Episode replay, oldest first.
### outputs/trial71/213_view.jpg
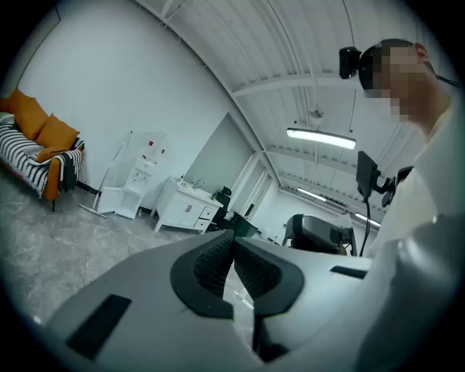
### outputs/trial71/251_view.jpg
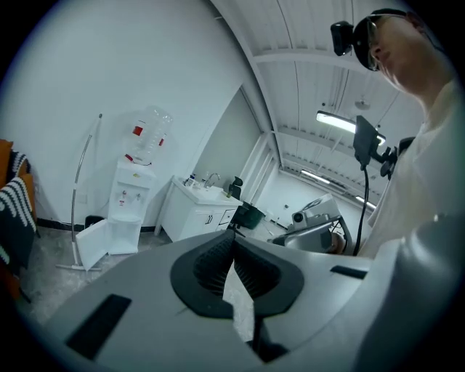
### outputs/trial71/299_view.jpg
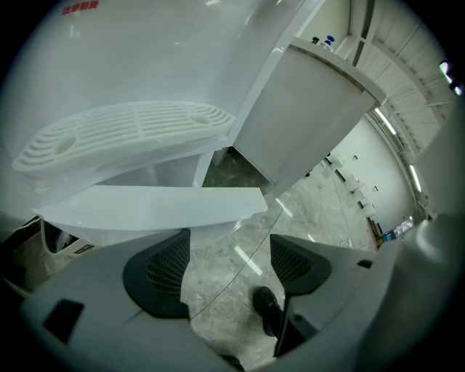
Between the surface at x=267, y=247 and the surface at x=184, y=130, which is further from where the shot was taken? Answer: The surface at x=267, y=247 is further.
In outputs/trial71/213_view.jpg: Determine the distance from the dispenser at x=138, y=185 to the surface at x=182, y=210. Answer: About 0.74 metres apart.
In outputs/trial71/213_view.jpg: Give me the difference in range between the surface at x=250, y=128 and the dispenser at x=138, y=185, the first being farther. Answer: It's 1.52 metres farther away.
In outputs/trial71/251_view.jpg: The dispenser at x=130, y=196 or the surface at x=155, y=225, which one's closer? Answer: The closer one is the dispenser at x=130, y=196.
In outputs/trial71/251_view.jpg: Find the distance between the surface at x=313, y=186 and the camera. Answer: 4.22 metres or so.
